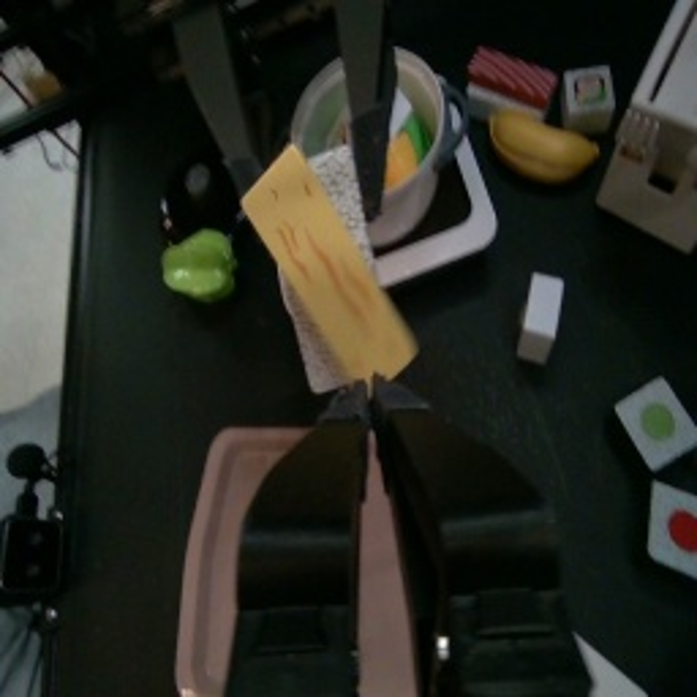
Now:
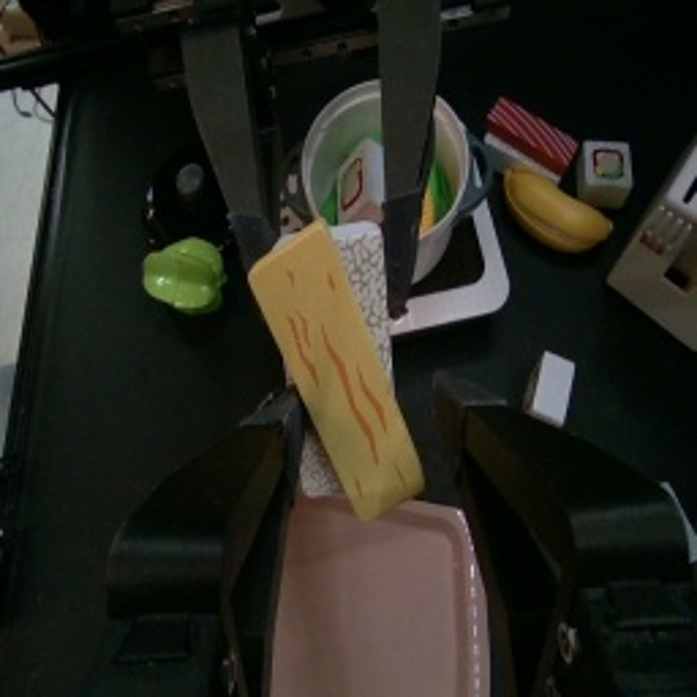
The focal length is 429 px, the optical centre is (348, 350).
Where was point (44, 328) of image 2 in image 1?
[83, 336]
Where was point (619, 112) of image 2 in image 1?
[601, 39]
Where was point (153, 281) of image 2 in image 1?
[173, 275]
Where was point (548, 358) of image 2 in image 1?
[537, 279]
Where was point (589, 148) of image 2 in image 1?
[569, 78]
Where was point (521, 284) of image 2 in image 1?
[510, 219]
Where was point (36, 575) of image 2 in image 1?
[93, 546]
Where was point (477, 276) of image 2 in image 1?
[465, 217]
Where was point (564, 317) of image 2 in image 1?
[556, 243]
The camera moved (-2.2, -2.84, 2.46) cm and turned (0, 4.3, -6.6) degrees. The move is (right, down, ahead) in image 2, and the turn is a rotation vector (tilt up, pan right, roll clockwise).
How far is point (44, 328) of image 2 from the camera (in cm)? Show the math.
In image 1: (83, 336)
Lens distortion: small
With the camera's turn undone = (83, 336) rotated by (0, -4.3, 6.6) degrees = (40, 301)
Parallax in y = 301 - 328 = -27 px
Pixels from centre = 301 - 350 = -49 px
Depth = (focal length × move down - pixels from centre × move ahead) / parallax = (429 × (-2.84) - (-49) × 2.46) / (-27) = (-1218.36 - (-120.54)) / (-27) = -1097.82 / (-27) = 40.7 cm
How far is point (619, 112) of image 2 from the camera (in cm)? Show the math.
In image 1: (601, 39)
Lens distortion: small, but non-square pixels can throw off triangulation
Depth by eye ≈ 41.8 cm
